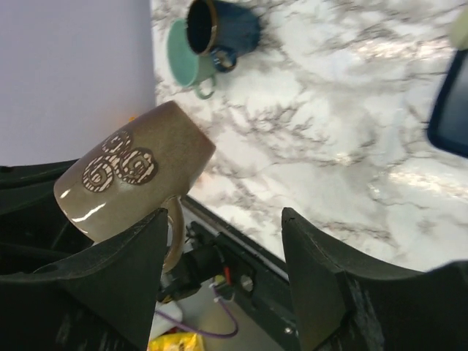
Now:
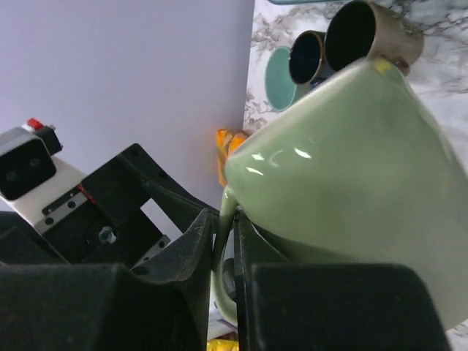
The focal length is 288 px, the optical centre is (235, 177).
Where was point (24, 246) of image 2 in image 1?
out of view
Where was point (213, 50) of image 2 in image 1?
[111, 31]
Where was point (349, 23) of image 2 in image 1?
out of view
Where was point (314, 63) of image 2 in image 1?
[208, 31]
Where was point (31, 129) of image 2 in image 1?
out of view
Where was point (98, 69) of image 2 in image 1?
out of view
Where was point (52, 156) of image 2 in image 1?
out of view
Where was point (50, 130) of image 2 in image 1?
moved
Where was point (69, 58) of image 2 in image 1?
out of view
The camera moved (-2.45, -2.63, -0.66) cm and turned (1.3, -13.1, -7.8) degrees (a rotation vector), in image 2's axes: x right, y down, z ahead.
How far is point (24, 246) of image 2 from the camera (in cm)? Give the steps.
In image 1: out of view, so can't triangulate
Estimated depth ≈ 19.0 cm
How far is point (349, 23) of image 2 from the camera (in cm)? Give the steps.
In image 1: out of view, so can't triangulate
Estimated depth ≈ 29.6 cm
